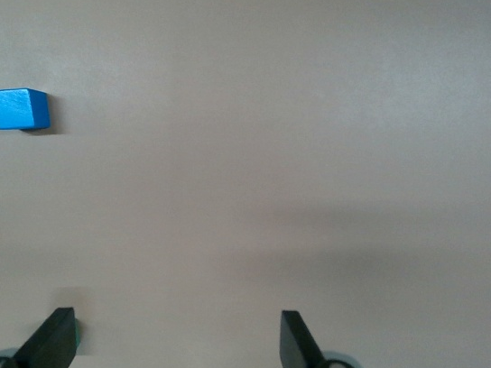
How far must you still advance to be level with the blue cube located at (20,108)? 0.301 meters
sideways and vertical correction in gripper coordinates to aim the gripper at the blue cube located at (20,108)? 0.223 meters to the left, then 0.133 meters up
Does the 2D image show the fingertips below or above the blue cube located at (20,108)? below
